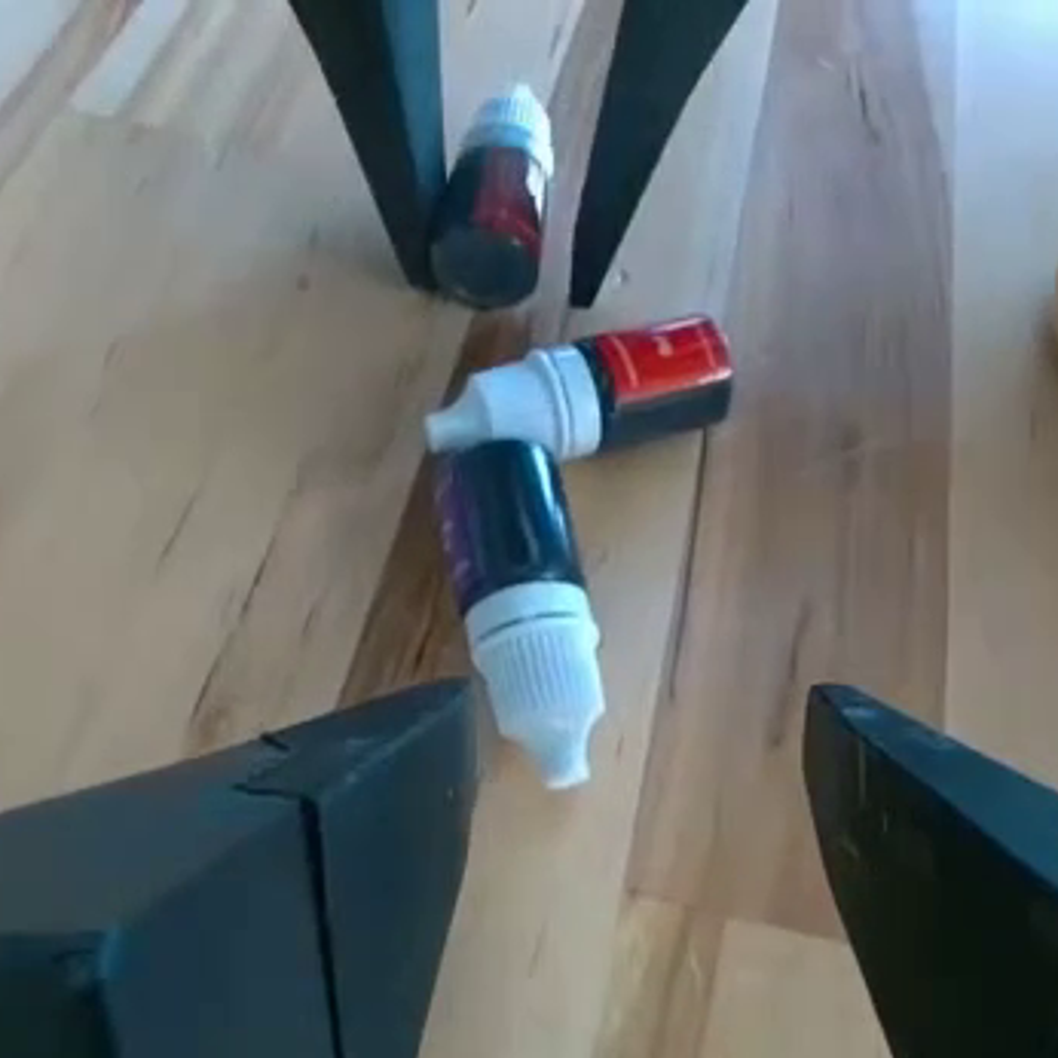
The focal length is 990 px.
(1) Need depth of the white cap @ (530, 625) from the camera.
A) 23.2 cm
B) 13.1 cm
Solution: B) 13.1 cm
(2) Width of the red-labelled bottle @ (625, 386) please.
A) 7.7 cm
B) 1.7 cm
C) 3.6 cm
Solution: B) 1.7 cm
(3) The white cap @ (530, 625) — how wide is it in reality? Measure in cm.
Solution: 1.5 cm
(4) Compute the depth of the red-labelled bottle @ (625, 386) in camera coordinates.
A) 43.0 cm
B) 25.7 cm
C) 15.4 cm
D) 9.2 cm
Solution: C) 15.4 cm
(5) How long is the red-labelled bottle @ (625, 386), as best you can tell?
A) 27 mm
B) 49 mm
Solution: B) 49 mm
